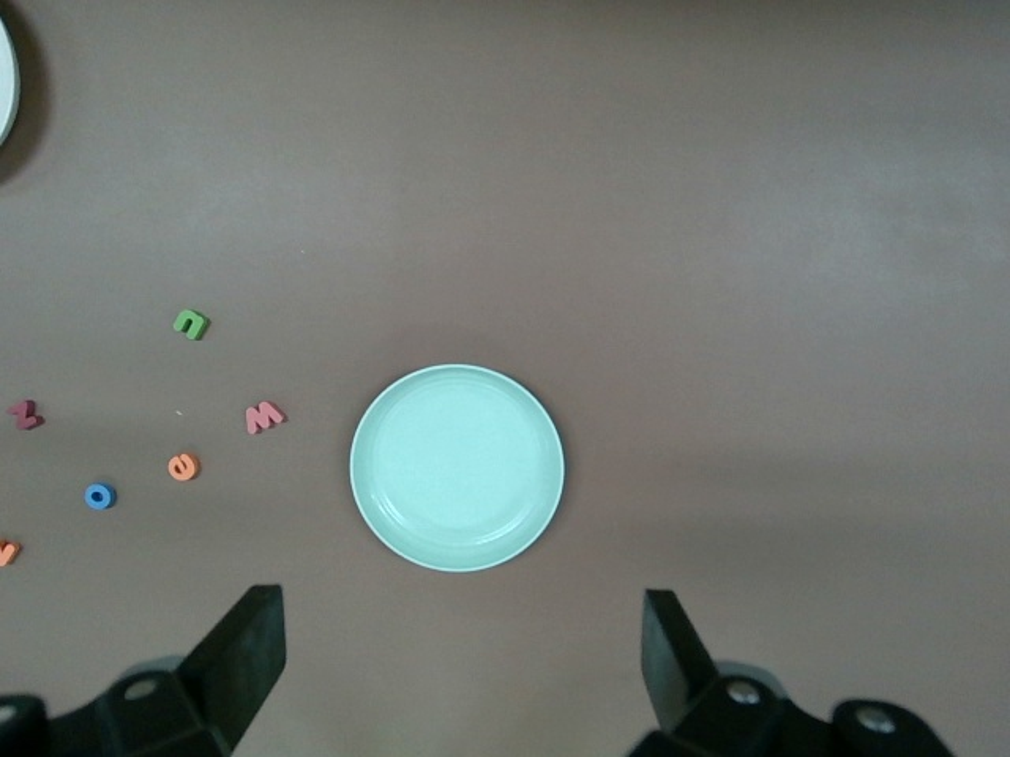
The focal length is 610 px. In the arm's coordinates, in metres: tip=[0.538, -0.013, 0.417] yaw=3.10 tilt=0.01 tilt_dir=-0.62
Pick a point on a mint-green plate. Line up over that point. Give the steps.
Mint-green plate: at (458, 458)
Spot straight below the gripper: (498, 397)
Error right in the image: about -0.039 m
Error up in the image: about -0.059 m
Image right, in the arm's axes = (cos(yaw), sin(yaw)) = (cos(3.10), sin(3.10)) = (-0.999, 0.042)
Image up, in the arm's axes = (-sin(yaw), cos(yaw)) = (-0.042, -0.999)
Move = error right * image right + error up * image up = -0.039 * (-0.999, 0.042) + (-0.059) * (-0.042, -0.999) = (0.041, 0.057) m
New position = tip + move = (0.538, -0.013) + (0.041, 0.057) = (0.579, 0.044) m
Length of the move = sqrt(0.041^2 + 0.057^2) = 0.070 m
Already lined up (within 0.02 m)? 0.070 >= 0.02, so no
